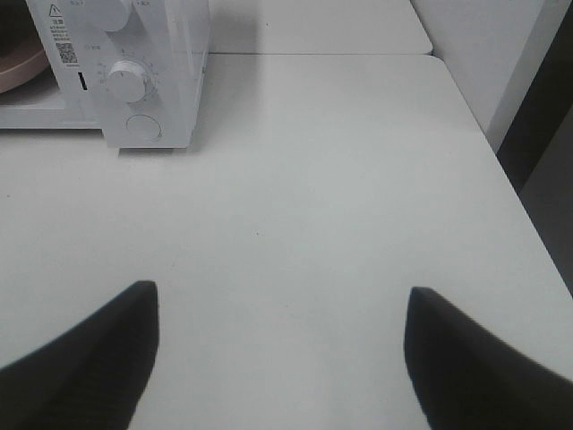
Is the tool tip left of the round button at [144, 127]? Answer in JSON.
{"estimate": false}
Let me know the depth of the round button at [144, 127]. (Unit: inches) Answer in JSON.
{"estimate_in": 19.2}
